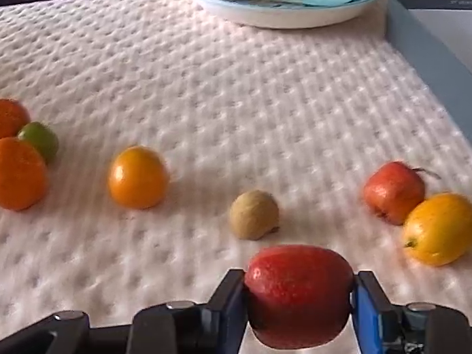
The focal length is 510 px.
[request] how far is it the pink tablecloth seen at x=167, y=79 to the orange fruit seen at x=138, y=177
(in inches)
[reply] 5.7
[request] how far is it the yellow-orange fruit seen at x=441, y=229 to the red fruit seen at x=298, y=294
(in inches)
[reply] 4.2
[request] how far is it the blue plate seen at x=290, y=11 to the small green fruit seen at x=39, y=141
(in inches)
[reply] 9.5
